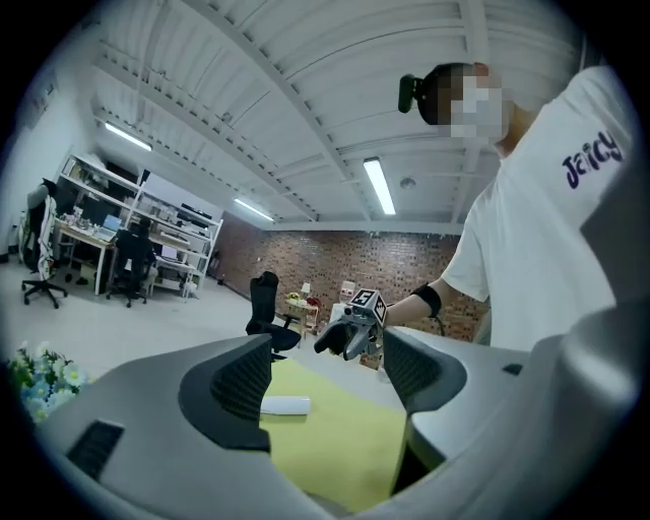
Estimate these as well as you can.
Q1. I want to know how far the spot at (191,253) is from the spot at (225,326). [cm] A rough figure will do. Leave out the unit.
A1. 179

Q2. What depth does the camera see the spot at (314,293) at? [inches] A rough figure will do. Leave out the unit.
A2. 136

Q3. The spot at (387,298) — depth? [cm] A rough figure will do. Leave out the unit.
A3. 269

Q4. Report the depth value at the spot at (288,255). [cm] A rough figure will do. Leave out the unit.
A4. 421

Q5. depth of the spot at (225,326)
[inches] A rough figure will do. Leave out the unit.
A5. 89

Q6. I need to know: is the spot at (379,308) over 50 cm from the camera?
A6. No

